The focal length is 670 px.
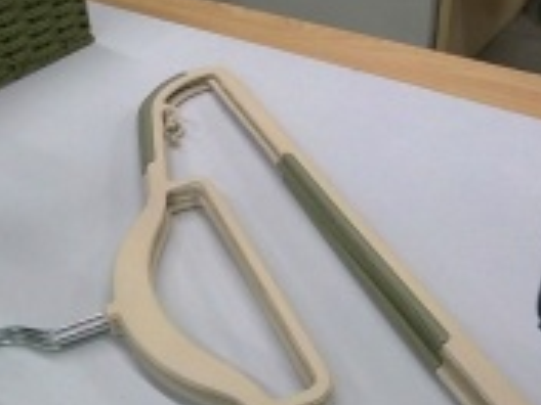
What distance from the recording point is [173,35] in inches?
22.23

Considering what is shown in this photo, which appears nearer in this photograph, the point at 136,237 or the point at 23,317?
the point at 23,317

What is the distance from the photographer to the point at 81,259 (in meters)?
0.347

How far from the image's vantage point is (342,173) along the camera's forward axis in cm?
40.0

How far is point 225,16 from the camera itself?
0.630 metres

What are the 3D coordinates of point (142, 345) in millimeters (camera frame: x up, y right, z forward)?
(-63, -57, 294)

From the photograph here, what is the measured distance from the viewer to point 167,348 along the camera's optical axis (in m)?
0.293

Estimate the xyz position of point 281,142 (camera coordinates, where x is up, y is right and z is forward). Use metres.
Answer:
(0.037, 0.005, 0.416)

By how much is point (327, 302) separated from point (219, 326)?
5.1 centimetres

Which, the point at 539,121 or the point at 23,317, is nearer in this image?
the point at 23,317

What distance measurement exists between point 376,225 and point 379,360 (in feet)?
0.286

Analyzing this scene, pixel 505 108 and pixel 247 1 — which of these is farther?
pixel 247 1

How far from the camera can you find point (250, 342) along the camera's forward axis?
303 mm

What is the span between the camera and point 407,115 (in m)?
0.447

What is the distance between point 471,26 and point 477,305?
4.958 ft

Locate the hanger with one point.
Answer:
(250, 293)

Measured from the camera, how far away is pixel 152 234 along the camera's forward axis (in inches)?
13.73

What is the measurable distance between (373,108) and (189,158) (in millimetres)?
129
